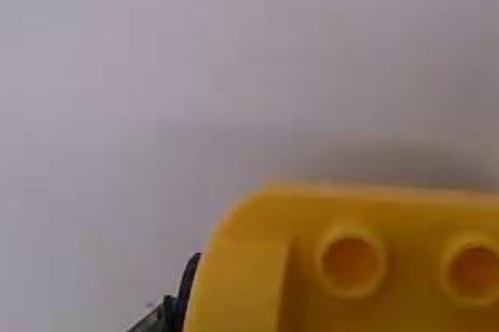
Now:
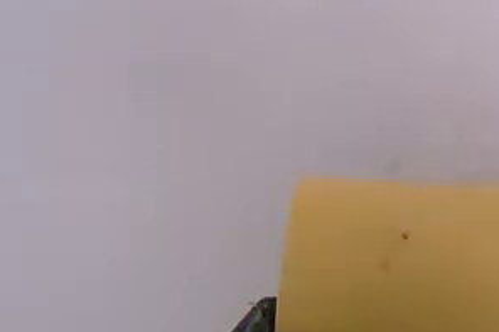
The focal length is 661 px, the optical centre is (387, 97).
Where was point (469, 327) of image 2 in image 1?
moved
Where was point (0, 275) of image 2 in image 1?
out of view
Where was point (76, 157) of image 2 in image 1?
out of view
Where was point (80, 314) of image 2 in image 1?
out of view
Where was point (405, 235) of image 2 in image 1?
moved
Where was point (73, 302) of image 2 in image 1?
out of view
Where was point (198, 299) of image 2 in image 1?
out of view
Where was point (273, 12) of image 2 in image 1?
out of view
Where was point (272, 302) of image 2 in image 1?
on the gripper
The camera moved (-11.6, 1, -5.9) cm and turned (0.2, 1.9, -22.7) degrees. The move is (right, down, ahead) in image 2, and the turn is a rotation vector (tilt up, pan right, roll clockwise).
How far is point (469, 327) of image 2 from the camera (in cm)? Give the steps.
Match in image 1: it moved, so can't triangulate
Depth: about 8.0 cm
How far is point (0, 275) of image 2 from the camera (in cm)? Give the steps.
Match in image 1: out of view, so can't triangulate
Depth: about 20.3 cm
